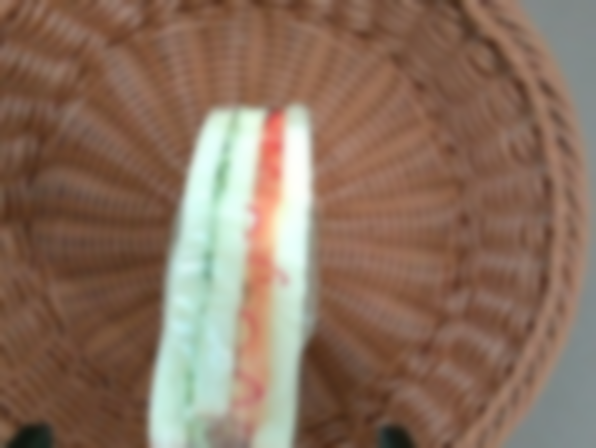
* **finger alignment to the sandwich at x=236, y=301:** 0 cm right, 3 cm up.
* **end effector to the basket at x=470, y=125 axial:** 10 cm.
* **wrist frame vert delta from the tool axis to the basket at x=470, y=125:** 10 cm up.
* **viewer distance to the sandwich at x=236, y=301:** 19 cm.
